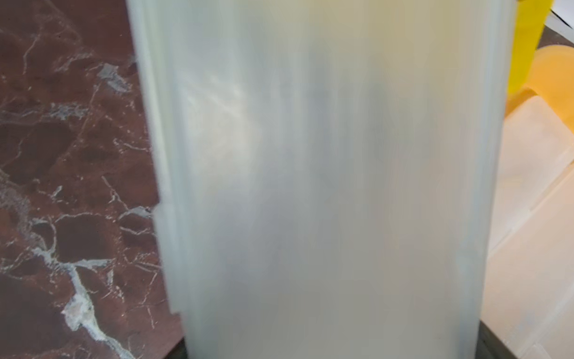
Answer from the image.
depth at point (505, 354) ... 7.3 cm.
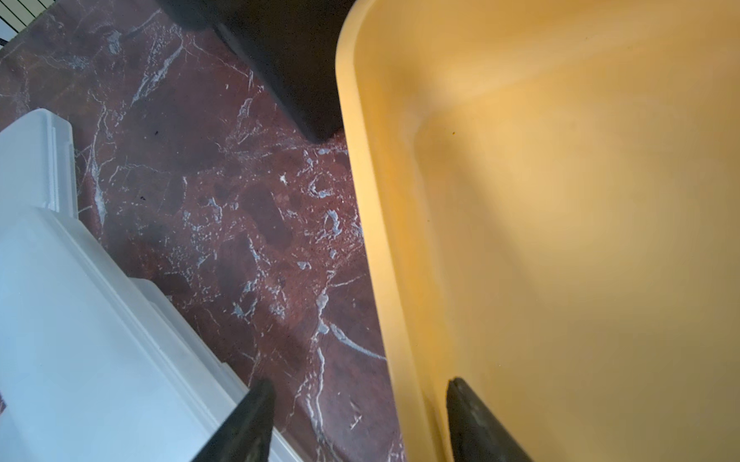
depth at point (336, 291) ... 16.5 cm.
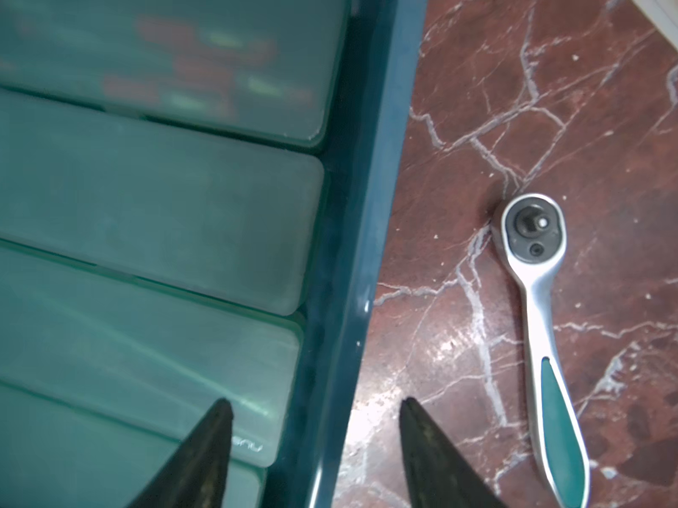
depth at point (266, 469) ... 13.7 cm.
